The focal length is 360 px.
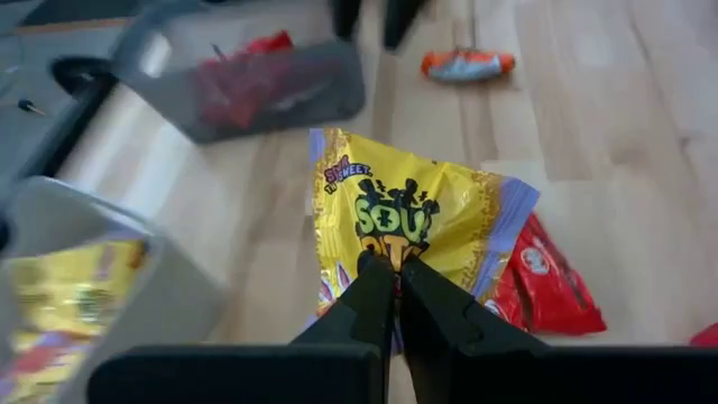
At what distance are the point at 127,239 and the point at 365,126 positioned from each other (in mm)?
199

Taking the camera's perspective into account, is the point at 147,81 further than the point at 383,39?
Yes

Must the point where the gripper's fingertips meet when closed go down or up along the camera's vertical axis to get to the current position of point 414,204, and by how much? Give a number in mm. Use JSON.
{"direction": "up", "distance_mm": 19}

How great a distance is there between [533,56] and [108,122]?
436 mm

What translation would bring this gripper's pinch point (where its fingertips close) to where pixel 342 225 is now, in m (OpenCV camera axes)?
(-0.016, -0.013, 0.005)

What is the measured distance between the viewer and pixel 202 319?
230 mm

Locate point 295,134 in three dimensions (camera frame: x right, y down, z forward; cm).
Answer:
(-5.9, -6.4, 32.5)

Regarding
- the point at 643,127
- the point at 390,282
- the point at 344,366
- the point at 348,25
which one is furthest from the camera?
the point at 643,127

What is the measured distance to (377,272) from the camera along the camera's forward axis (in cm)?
9.1

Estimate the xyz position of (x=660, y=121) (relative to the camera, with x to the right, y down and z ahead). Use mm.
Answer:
(214, -60, 258)

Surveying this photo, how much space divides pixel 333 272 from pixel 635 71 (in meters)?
0.31

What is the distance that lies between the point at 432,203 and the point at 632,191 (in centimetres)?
19.7

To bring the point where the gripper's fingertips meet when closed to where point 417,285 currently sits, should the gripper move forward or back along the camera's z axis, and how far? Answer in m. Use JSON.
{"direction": "back", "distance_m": 0.027}

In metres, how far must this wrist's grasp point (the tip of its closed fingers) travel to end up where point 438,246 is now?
0.01

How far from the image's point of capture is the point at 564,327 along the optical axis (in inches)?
7.54

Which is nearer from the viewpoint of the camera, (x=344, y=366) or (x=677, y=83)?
(x=344, y=366)

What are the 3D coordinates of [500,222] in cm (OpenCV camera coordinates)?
(4.6, 0.6, 12.1)

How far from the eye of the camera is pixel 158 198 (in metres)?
0.32

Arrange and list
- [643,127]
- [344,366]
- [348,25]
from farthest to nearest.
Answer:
1. [643,127]
2. [348,25]
3. [344,366]

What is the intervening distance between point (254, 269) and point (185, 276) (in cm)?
5.8

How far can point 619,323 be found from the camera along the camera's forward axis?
197mm

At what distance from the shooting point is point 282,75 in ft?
0.92

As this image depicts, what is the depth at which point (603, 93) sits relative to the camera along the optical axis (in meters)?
0.28

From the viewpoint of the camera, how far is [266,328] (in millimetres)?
236

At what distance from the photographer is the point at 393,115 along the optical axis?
1.031 feet

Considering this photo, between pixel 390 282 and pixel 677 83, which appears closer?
pixel 390 282

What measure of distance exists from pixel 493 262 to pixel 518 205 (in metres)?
0.02
